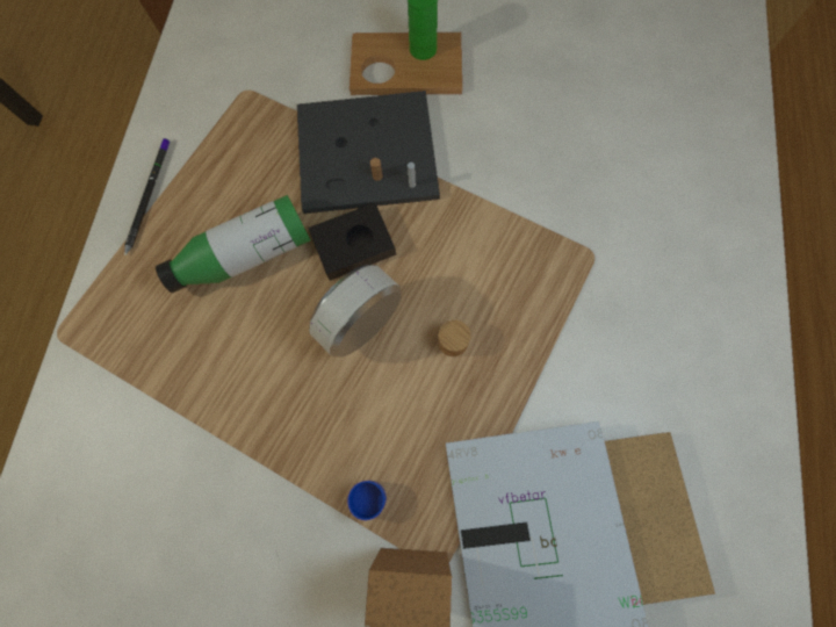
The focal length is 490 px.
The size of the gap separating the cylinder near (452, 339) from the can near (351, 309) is 2 inches.
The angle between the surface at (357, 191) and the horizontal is 0°.
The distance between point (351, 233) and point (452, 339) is 6 inches.
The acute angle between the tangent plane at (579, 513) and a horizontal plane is 9°.
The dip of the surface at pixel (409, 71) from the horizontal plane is 0°.
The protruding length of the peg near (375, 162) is 1 inch.
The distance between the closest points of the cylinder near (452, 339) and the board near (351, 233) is 4 inches.
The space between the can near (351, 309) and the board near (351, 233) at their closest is 1 inch.
